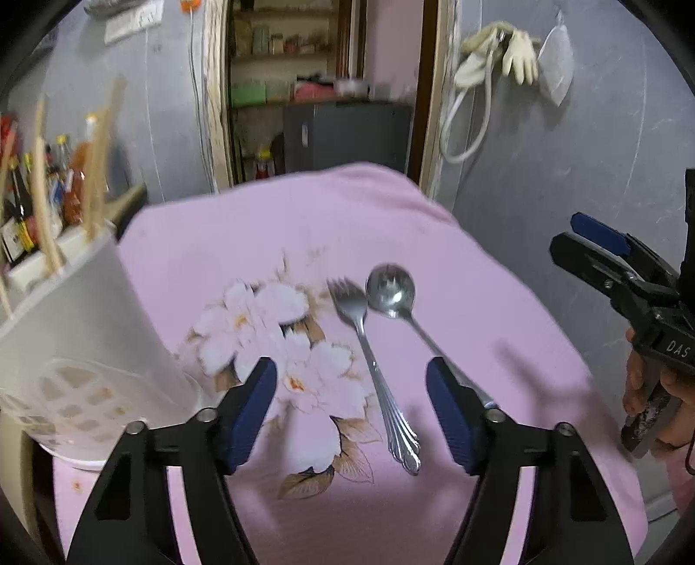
depth of the pink flowered cloth at pixel (303, 226) relative to the point at (205, 456), how much more
259 millimetres
depth of the steel fork at pixel (373, 373) relative to the point at (175, 420), how much more
67 millimetres
depth of the point at (474, 274) relative to the steel spoon at pixel (391, 291), how much more
44 millimetres
depth of the point at (173, 367) relative to the point at (128, 347), how much more
35 millimetres
I want the one farther from the camera, the point at (169, 135) or the point at (416, 326).
the point at (169, 135)
How far apart, point to point, are the point at (205, 456) and the pink flowered cloth at pixel (303, 226)?
288 millimetres
